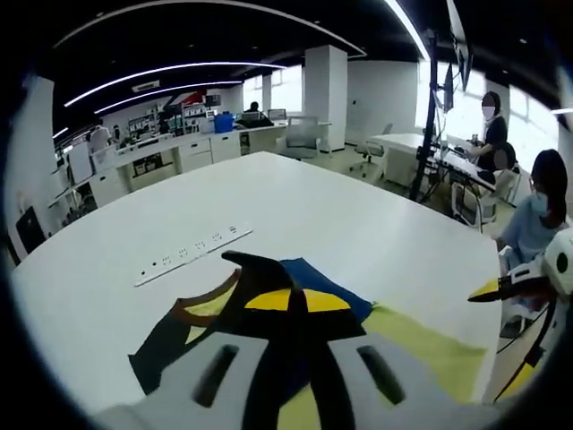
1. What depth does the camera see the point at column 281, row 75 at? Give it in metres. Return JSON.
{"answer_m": 5.005}
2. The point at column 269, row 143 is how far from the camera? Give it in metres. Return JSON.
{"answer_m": 3.206}
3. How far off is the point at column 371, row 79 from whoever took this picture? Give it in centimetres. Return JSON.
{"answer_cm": 372.7}
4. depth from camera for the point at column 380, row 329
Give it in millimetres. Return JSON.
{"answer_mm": 204}
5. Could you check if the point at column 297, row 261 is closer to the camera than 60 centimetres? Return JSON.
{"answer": true}
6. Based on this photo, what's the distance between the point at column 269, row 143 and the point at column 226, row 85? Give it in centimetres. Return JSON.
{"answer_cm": 481.2}
